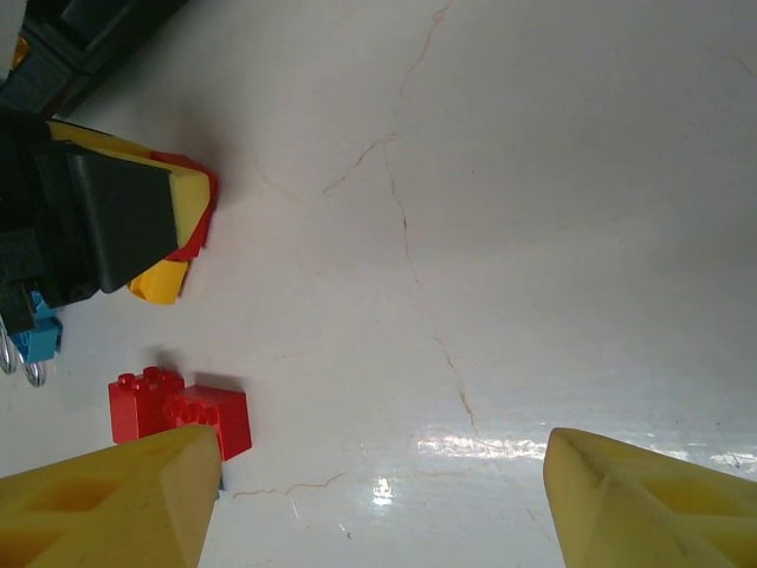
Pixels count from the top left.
### What is the forward (approach-axis) distance from the jaw tips to the blue lego at <38, 346>? Use inches.
Roughly 9.3 inches

### Are my finger tips less than 10 inches off from the red lego at <219, 408>?
Yes

### Please report the left/right offset of the blue lego at <38, 346> from the gripper. Use inches.
10.9 inches to the left

